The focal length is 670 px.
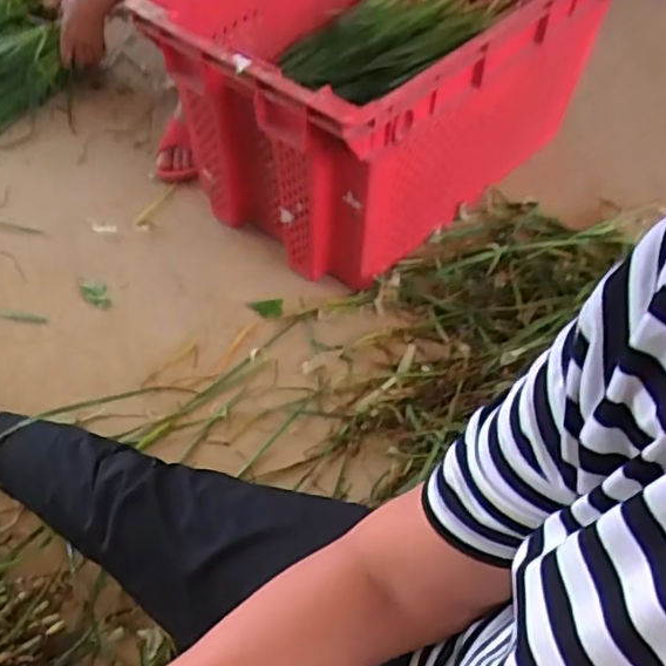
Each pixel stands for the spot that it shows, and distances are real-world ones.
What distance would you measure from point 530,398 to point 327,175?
66.1cm

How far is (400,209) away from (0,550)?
0.706m

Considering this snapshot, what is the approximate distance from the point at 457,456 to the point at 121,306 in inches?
32.07

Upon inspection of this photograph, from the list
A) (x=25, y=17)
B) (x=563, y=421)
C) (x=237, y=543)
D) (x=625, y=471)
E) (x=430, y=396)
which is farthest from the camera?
(x=25, y=17)

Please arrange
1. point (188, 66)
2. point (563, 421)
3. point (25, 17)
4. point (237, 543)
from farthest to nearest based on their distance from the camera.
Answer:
1. point (25, 17)
2. point (188, 66)
3. point (237, 543)
4. point (563, 421)

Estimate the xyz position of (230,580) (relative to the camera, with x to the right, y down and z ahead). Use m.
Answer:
(-0.083, 0.201, 0.509)

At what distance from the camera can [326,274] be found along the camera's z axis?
3.453 ft

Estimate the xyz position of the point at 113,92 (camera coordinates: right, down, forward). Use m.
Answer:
(-0.438, -0.460, 1.389)

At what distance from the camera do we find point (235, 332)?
99.0cm

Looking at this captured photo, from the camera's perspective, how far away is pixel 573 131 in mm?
1381

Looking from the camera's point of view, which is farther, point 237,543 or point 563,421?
point 237,543

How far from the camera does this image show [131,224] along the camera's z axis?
110.8cm

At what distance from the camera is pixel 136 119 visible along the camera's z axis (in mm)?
1290

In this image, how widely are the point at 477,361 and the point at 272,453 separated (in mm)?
296

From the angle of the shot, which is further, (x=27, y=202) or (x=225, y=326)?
(x=27, y=202)

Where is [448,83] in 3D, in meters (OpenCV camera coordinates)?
(0.132, -0.285, 0.878)

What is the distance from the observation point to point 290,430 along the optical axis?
87.4 centimetres

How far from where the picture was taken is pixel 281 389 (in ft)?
3.003

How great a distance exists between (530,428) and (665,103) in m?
1.414

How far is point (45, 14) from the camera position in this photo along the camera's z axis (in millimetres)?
1329

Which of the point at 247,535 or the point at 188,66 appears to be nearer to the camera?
the point at 247,535

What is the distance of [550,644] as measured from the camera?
229mm

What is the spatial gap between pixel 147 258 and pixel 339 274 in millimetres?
302
